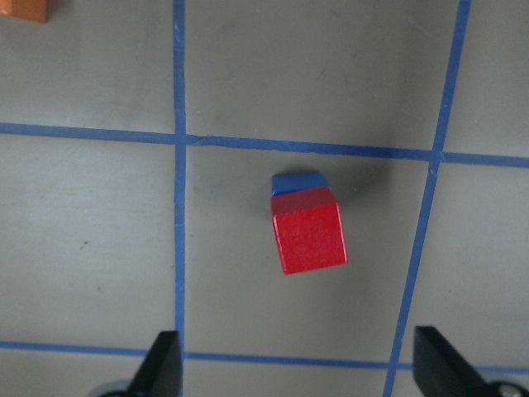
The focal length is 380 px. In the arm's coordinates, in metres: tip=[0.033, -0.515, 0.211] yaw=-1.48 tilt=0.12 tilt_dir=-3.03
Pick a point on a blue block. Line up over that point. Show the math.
Blue block: pixel (291, 182)
Where the gripper would land: (282, 239)
Offset right in the image: about 0.012 m
Offset up in the image: about 0.030 m
Image right, in the arm's axes = (cos(yaw), sin(yaw)) = (cos(-1.48), sin(-1.48)) = (0.091, -0.996)
Image up, in the arm's axes = (-sin(yaw), cos(yaw)) = (0.996, 0.091)
Move = offset right * image right + offset up * image up = 0.012 * (0.091, -0.996) + 0.030 * (0.996, 0.091) = (0.031, -0.009) m
Target = tip + move = (0.033, -0.515) + (0.031, -0.009) = (0.064, -0.524) m
Length of the move = sqrt(0.031^2 + (-0.009)^2) = 0.032 m
Lined up before moving (within 0.02 m)? 0.032 >= 0.02, so no
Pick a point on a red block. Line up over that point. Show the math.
Red block: pixel (306, 215)
Where the gripper would land: (282, 239)
Offset right in the image: about 0.018 m
Offset up in the image: about 0.017 m
Image right, in the arm's axes = (cos(yaw), sin(yaw)) = (cos(-1.48), sin(-1.48)) = (0.091, -0.996)
Image up, in the arm's axes = (-sin(yaw), cos(yaw)) = (0.996, 0.091)
Move = offset right * image right + offset up * image up = 0.018 * (0.091, -0.996) + 0.017 * (0.996, 0.091) = (0.019, -0.016) m
Target = tip + move = (0.033, -0.515) + (0.019, -0.016) = (0.052, -0.531) m
Length of the move = sqrt(0.019^2 + (-0.016)^2) = 0.025 m
Lined up before moving (within 0.02 m)? 0.025 >= 0.02, so no
